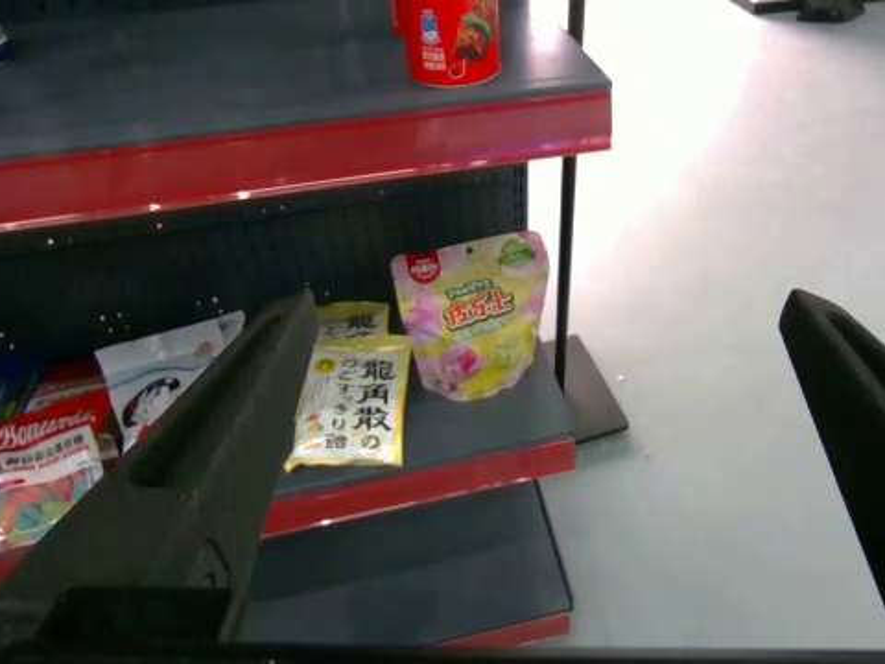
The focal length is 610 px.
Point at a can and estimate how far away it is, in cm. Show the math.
Location: (450, 26)
Edges: (406, 43), (498, 43)
Span in pixels = 498 - 406 = 92 px
Physical span ~ 6.1 cm
Depth = focal length * physical span / span in pixels = 610 * 6.1 / 92 = 40.4 cm
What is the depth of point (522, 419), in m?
0.743
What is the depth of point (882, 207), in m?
2.054
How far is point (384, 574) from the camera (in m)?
1.028
